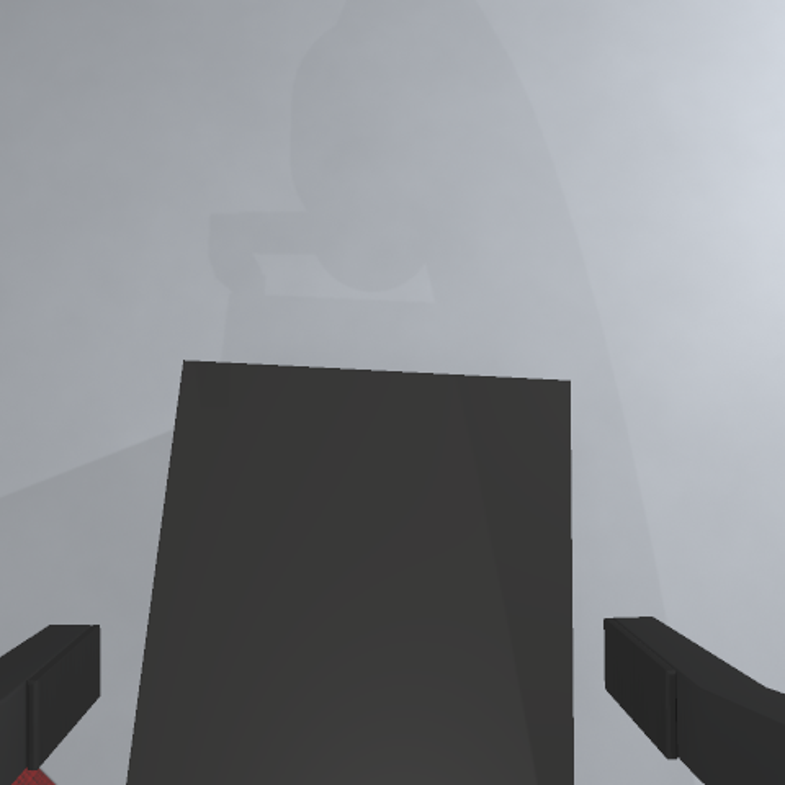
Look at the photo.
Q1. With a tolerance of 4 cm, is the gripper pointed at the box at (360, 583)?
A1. yes

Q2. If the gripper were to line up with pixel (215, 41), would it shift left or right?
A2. left

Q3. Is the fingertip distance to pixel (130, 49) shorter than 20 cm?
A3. no

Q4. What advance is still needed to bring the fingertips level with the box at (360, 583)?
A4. 10.4 cm

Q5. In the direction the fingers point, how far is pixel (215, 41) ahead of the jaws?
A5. 26.1 cm

